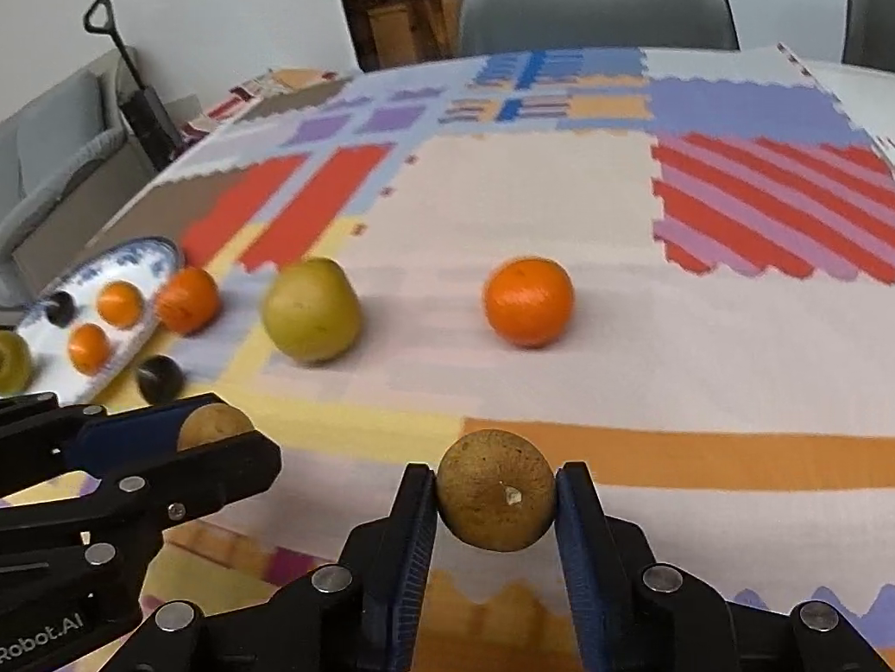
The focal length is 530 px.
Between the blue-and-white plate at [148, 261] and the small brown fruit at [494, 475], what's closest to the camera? The small brown fruit
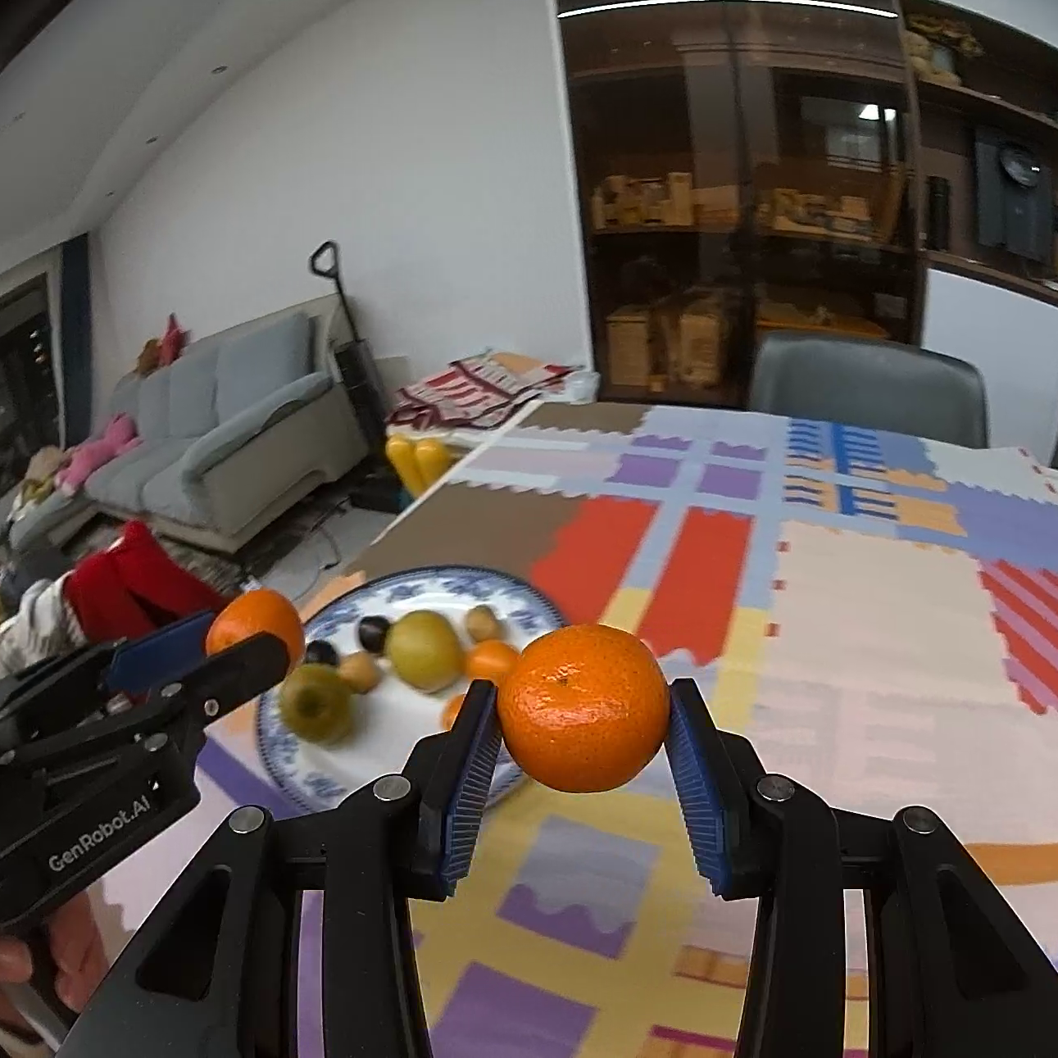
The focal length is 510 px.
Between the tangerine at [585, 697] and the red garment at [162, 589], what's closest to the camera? The tangerine
